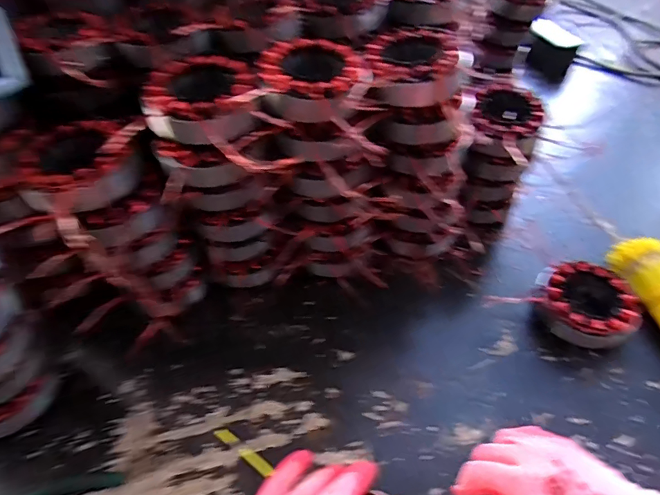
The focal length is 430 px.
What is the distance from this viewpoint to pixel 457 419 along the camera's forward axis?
384mm

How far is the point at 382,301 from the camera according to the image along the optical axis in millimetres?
472

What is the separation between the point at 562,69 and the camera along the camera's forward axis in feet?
2.603

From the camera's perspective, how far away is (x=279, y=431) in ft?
1.235

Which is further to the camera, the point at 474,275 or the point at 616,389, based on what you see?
the point at 474,275

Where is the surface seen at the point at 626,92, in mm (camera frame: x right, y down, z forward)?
(512, -268, 746)

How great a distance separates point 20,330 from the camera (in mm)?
337

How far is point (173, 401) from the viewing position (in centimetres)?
39.7

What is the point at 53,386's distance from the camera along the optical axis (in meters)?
0.388

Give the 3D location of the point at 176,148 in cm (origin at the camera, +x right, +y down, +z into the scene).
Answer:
(-12.3, -7.9, 34.4)

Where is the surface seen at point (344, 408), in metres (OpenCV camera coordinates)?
(0.013, 0.146, 0.391)

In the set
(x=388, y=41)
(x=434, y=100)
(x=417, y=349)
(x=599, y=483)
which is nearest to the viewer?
(x=599, y=483)

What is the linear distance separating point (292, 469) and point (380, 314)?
0.196 meters

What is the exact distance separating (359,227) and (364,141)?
137 mm

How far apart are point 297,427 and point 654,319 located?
1.210 feet

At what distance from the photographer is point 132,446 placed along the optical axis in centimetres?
36.9

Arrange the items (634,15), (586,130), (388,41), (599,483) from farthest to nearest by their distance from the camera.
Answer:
(634,15) > (586,130) > (388,41) > (599,483)

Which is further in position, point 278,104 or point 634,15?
point 634,15

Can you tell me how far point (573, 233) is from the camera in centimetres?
52.1

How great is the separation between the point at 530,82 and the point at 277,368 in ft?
2.100

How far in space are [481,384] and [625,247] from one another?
228mm

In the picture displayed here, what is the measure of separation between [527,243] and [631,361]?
6.42 inches

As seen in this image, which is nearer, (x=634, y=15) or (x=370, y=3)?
(x=370, y=3)
